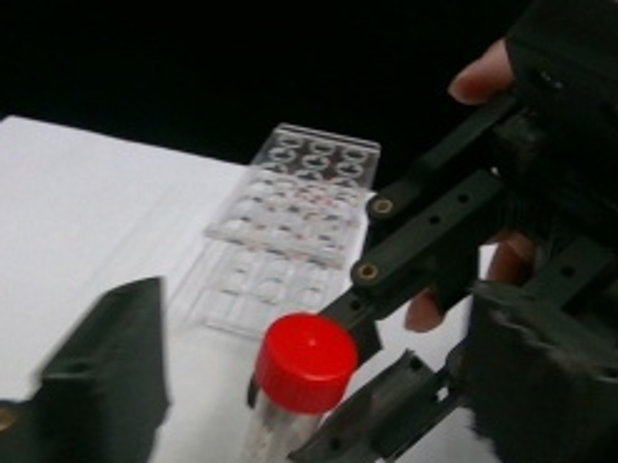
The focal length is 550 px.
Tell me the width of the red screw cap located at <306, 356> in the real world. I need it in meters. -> 0.020
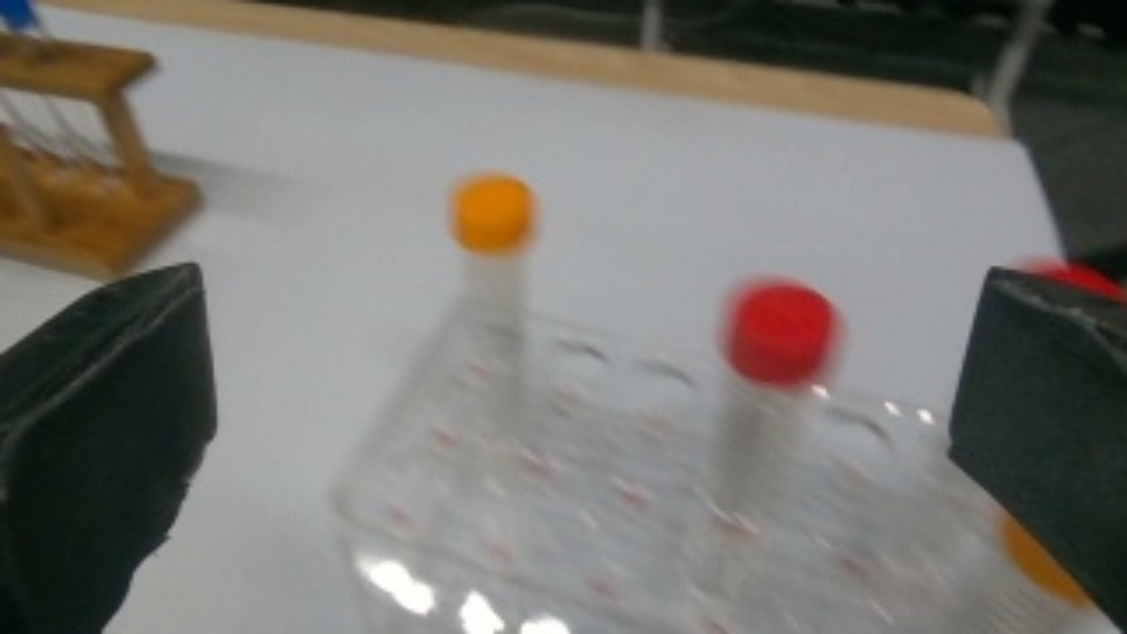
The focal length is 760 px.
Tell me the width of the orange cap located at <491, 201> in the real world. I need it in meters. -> 0.019
